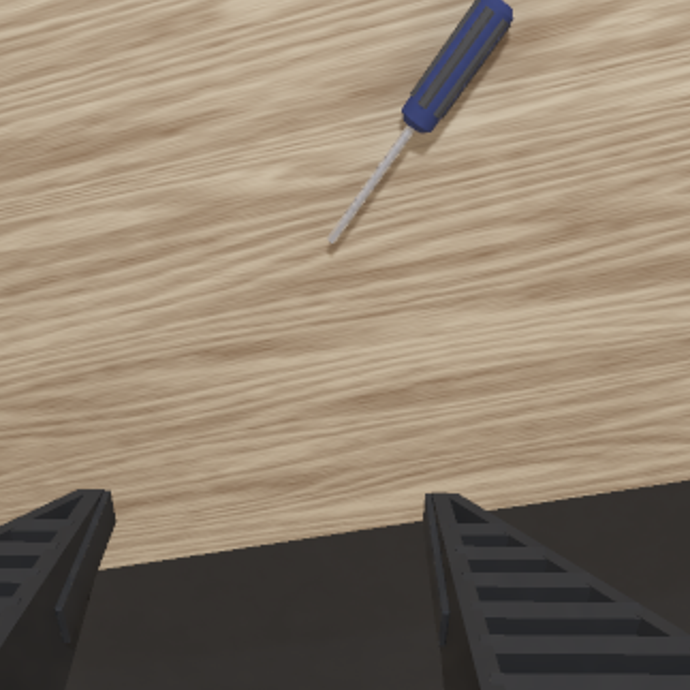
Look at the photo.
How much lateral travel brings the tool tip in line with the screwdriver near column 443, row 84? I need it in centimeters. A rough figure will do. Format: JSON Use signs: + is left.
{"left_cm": -5}

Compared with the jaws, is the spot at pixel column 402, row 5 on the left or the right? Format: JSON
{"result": "right"}

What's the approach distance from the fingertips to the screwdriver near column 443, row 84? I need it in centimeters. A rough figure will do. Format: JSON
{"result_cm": 25}

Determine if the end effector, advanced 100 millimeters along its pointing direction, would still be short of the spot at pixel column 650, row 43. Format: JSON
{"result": true}

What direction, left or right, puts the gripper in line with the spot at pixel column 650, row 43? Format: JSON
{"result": "right"}

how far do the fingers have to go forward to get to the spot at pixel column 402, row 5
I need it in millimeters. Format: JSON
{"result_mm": 265}

